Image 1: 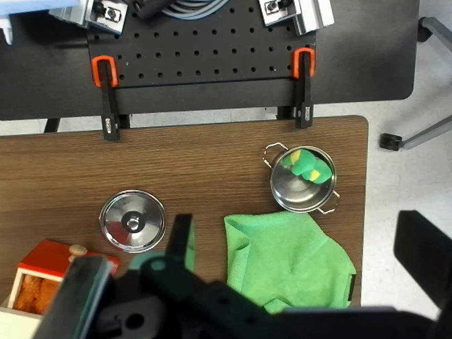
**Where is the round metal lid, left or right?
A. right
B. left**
B

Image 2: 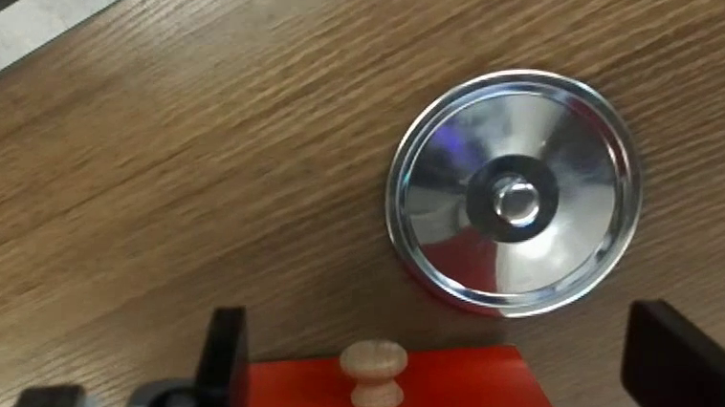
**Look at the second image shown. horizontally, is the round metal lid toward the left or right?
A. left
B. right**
B

